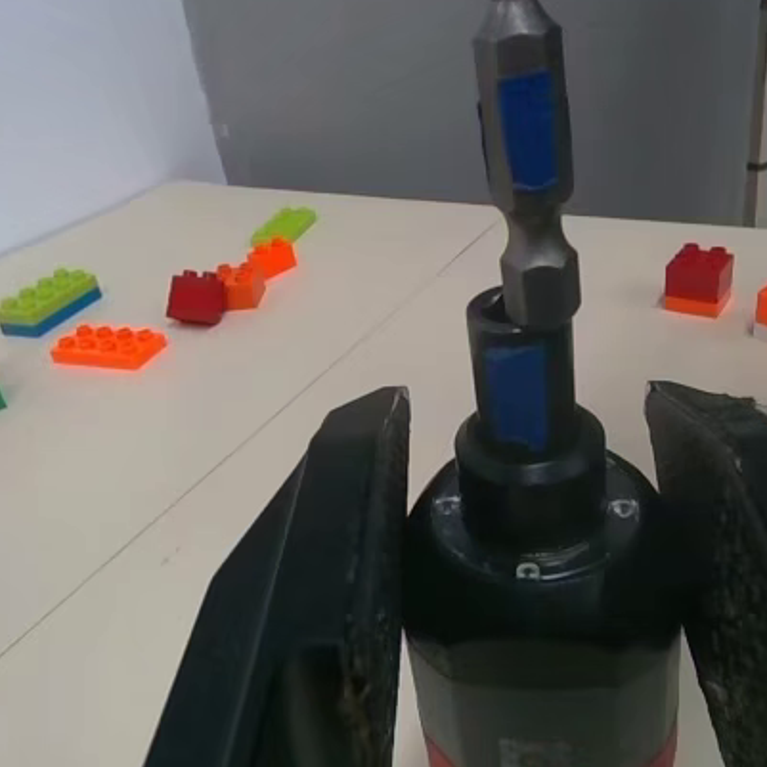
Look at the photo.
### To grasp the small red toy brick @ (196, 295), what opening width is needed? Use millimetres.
Approx. 34 mm

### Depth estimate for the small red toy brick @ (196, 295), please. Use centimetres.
Approx. 44.8 cm

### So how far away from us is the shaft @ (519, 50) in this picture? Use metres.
Approx. 0.067 m

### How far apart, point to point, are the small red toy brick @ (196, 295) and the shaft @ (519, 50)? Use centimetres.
Approx. 41.6 cm

